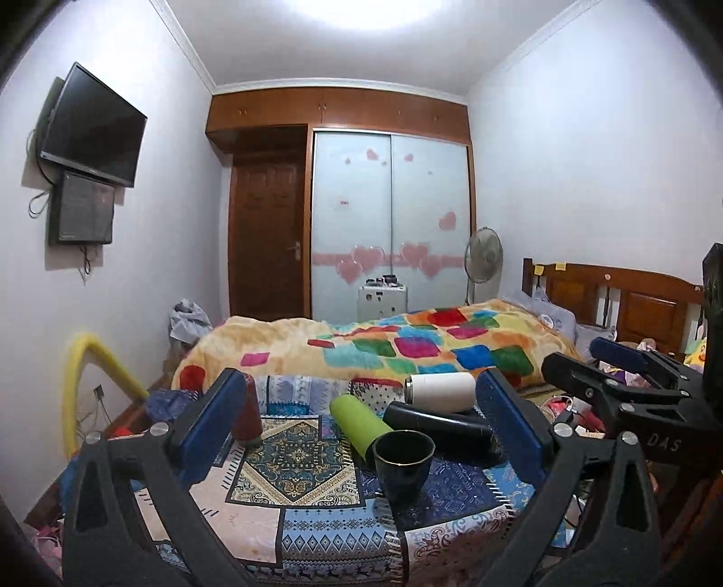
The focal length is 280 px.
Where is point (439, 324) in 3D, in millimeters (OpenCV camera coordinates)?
(370, 161, 1301)

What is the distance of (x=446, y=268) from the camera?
8.099 ft

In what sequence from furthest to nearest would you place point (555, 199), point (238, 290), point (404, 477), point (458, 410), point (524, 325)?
point (238, 290), point (555, 199), point (524, 325), point (458, 410), point (404, 477)

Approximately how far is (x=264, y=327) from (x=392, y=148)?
2021 mm

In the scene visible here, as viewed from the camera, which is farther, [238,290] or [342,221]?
[238,290]

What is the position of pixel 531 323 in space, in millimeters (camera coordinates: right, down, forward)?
(797, 156, 1138)

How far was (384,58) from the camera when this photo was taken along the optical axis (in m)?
1.73

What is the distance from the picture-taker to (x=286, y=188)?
277.5cm

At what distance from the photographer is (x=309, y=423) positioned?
0.49m

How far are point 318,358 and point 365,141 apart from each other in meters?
2.14

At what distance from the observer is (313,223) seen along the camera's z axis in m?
2.31

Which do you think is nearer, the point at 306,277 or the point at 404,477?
the point at 404,477

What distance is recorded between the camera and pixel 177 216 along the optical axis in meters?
1.75

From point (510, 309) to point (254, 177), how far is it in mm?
2770

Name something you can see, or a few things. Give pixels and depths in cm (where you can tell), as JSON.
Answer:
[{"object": "lime-green cylindrical tumbler", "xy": [359, 422], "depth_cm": 40.3}, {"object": "dark red cup-shaped vessel", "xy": [247, 415]}, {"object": "white cylindrical bottle", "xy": [441, 392], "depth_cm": 48.7}, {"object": "worktop", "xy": [288, 479], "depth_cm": 32.5}, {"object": "black cylindrical flask", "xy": [438, 429], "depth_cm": 38.6}]

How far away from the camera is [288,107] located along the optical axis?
2.08 m

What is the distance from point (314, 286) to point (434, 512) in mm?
2193

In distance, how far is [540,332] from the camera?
1.07 meters
